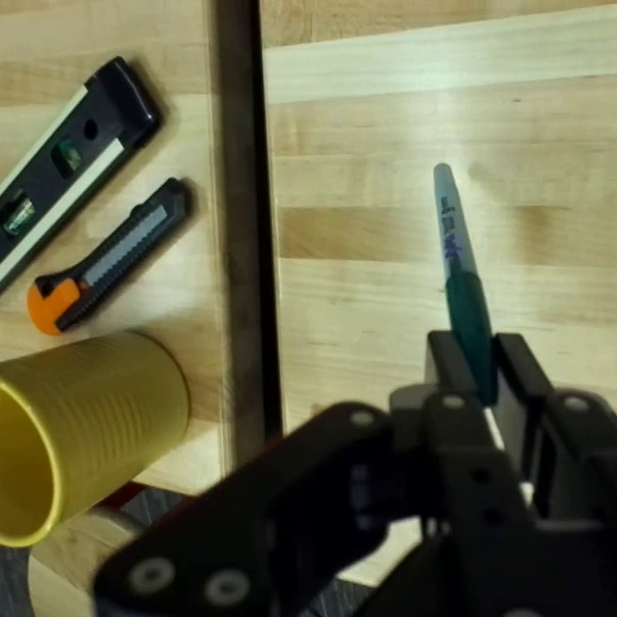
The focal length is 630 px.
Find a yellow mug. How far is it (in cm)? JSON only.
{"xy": [48, 425], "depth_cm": 28.2}
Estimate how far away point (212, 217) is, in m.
0.347
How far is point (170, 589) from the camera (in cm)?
7.9
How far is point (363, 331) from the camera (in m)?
0.330
